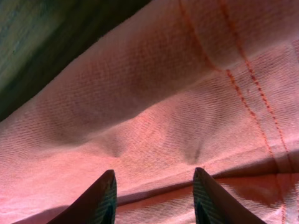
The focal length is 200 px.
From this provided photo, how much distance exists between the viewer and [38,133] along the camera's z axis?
0.08 m

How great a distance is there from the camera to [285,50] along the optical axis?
65 mm

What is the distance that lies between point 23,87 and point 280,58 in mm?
99

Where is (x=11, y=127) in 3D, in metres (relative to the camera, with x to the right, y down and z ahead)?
(-0.057, 0.006, 0.084)

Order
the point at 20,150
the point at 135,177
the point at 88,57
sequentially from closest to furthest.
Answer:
1. the point at 88,57
2. the point at 20,150
3. the point at 135,177

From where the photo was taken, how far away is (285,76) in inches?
2.71

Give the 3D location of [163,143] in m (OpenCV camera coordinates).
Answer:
(0.007, 0.014, 0.094)

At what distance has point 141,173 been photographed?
0.360 feet

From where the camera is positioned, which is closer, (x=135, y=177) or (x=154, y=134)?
(x=154, y=134)

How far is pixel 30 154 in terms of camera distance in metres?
0.09

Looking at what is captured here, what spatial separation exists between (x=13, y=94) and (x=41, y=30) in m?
0.04

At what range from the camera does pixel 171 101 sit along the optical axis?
0.269 feet

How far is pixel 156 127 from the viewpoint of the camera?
0.09 m

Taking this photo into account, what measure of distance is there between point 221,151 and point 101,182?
5.7 cm

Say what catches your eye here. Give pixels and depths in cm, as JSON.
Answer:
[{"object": "hemmed cloth", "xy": [173, 112], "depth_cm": 8.4}]

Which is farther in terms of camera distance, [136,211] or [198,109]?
[136,211]

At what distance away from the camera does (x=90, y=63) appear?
6.6 cm

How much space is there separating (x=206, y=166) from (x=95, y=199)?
6.2cm
